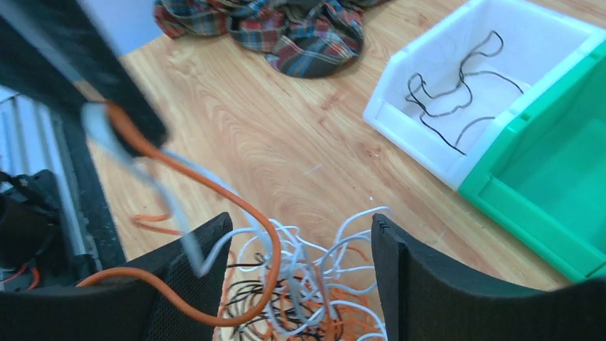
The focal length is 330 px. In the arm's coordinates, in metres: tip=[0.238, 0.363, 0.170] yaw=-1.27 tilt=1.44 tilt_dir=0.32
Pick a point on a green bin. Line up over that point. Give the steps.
Green bin: at (528, 227)
Where the gripper would land: (336, 299)
Gap right in the picture ≈ 0.151 m
Gap up in the picture ≈ 0.039 m
Picture right, in the arm's axes = (cos(yaw), sin(yaw)) = (cos(-1.27), sin(-1.27)) = (0.296, -0.955)
Picture up, in the arm's axes = (-sin(yaw), cos(yaw)) = (0.955, 0.296)
Move = gap right × picture right + gap up × picture up = 0.151 × (0.296, -0.955) + 0.039 × (0.955, 0.296) = (0.082, -0.133) m
New position = tip + move = (0.238, 0.363) + (0.082, -0.133) = (0.320, 0.230) m
Distance to move = √(0.082² + (-0.133)²) = 0.156 m
Already lined up (within 0.02 m)? 0.156 ≥ 0.02, so no
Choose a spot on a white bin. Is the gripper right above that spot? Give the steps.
White bin: at (410, 146)
Where the gripper would land: (336, 299)
Gap right in the picture ≈ 0.077 m
Gap up in the picture ≈ 0.128 m
Picture right, in the arm's axes = (cos(yaw), sin(yaw)) = (cos(-1.27), sin(-1.27)) = (0.296, -0.955)
Picture up, in the arm's axes = (-sin(yaw), cos(yaw)) = (0.955, 0.296)
Move = gap right × picture right + gap up × picture up = 0.077 × (0.296, -0.955) + 0.128 × (0.955, 0.296) = (0.145, -0.036) m
New position = tip + move = (0.238, 0.363) + (0.145, -0.036) = (0.383, 0.327) m
Distance to move = √(0.145² + (-0.036)²) = 0.149 m
Lined up (within 0.02 m)? 0.149 ≥ 0.02, so no
